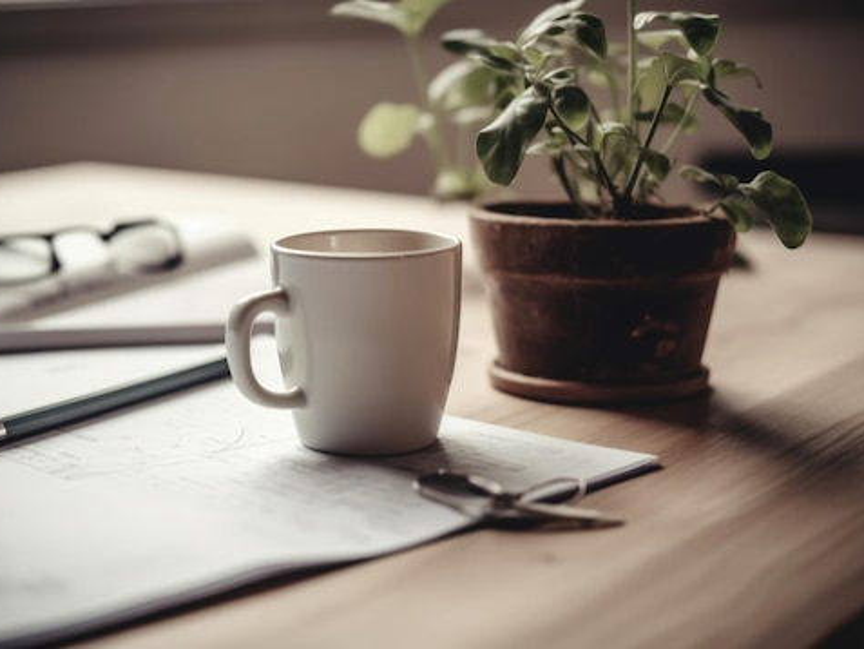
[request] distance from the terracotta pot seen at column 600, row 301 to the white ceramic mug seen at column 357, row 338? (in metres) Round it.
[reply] 0.12 metres
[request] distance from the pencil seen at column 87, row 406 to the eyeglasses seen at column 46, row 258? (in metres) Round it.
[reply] 0.26 metres
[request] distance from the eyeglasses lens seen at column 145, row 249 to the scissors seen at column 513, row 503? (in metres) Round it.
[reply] 0.45 metres
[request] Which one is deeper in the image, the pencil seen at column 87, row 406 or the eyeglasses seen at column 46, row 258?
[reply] The eyeglasses
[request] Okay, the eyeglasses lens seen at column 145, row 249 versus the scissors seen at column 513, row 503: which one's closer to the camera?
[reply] The scissors
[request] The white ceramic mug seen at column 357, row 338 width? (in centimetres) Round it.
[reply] 9 centimetres
